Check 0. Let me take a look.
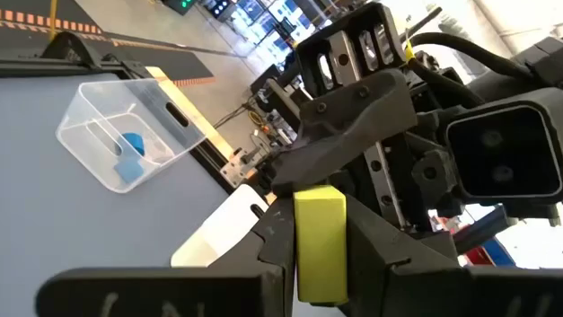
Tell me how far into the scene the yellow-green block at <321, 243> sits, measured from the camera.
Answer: Roughly 8.1 cm.
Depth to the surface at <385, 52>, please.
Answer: Roughly 15.9 cm.
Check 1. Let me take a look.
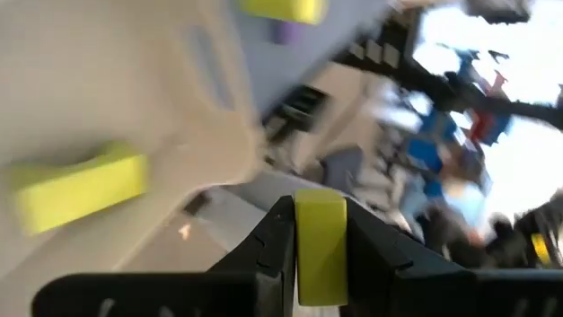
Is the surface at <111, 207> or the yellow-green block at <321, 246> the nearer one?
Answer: The yellow-green block at <321, 246>.
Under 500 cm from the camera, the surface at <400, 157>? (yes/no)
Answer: Yes.
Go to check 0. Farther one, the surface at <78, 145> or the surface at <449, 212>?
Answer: The surface at <78, 145>.
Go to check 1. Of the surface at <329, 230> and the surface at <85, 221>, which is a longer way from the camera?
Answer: The surface at <85, 221>.
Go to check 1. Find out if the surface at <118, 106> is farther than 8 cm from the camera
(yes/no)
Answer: Yes.
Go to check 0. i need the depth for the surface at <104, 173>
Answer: Roughly 38.7 cm.
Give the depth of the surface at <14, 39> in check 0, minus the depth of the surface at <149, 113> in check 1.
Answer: 131.7 cm.
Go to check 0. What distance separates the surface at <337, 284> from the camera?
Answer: Roughly 8.1 cm.
